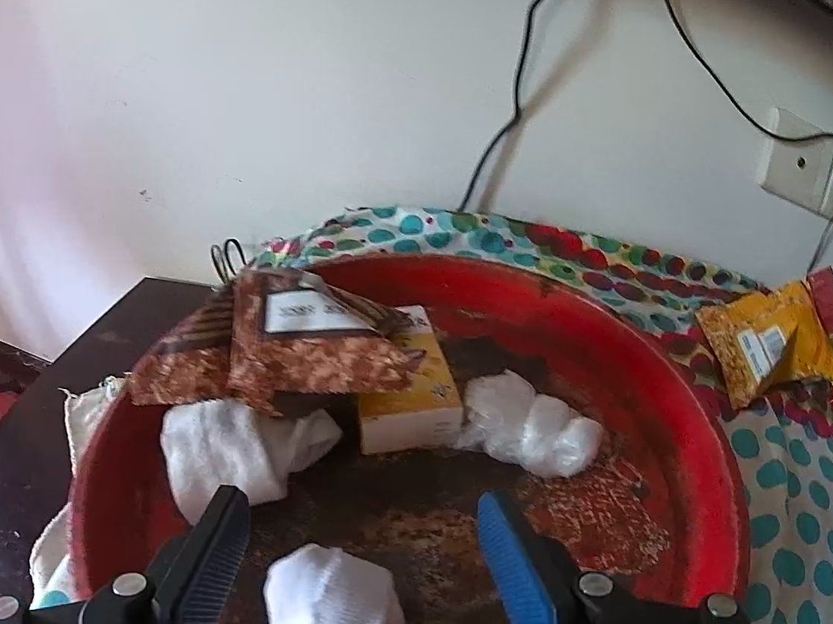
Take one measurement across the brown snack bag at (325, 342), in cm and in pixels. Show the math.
Real size ≈ 6.1 cm
Endpoints: (233, 342), (391, 342)
Apparent size = 391 − 233 = 158 px
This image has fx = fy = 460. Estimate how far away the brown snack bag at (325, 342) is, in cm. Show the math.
Depth = focal length × real size / apparent size = 460 × 6.1 / 158 = 17.8 cm
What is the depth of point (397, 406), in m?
0.221
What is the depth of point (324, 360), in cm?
16.8
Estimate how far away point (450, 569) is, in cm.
18.8
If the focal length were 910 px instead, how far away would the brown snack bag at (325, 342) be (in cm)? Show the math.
Depth = focal length × real size / apparent size = 910 × 6.1 / 158 = 35.1 cm
